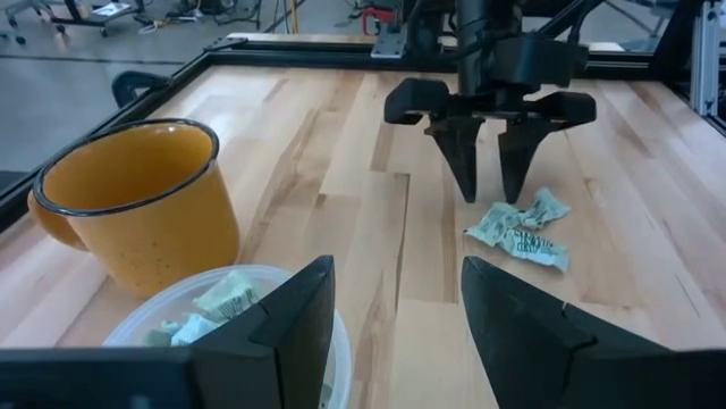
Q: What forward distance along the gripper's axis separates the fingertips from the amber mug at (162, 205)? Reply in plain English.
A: The along-axis distance from the fingertips to the amber mug at (162, 205) works out to 107mm.
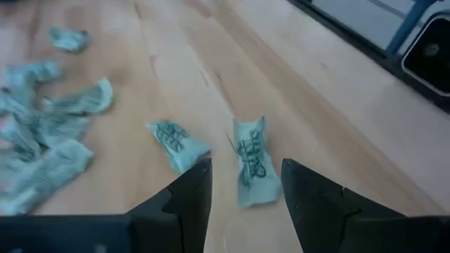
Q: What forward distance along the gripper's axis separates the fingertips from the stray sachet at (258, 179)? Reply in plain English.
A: The along-axis distance from the fingertips to the stray sachet at (258, 179) works out to 24mm.
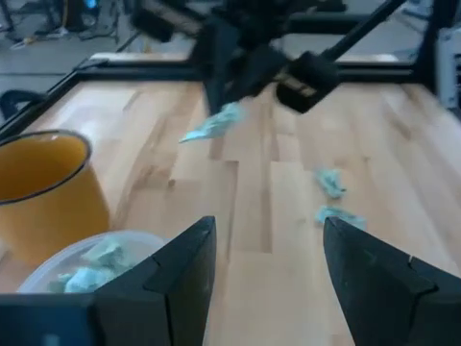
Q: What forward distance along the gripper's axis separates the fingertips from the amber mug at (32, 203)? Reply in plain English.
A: The along-axis distance from the fingertips to the amber mug at (32, 203) works out to 129mm.
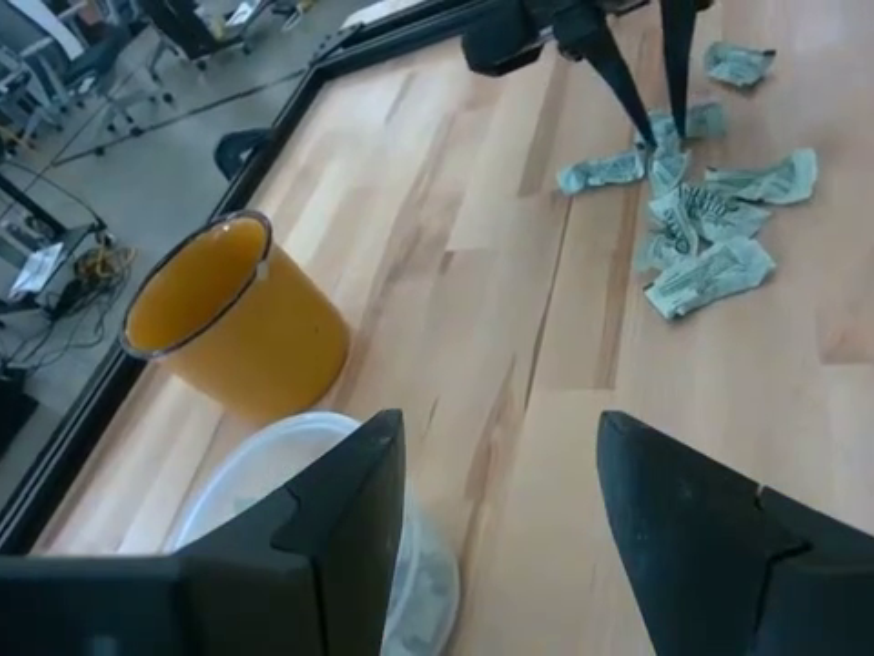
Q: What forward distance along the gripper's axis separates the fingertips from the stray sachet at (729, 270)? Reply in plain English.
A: The along-axis distance from the fingertips to the stray sachet at (729, 270) works out to 188mm.
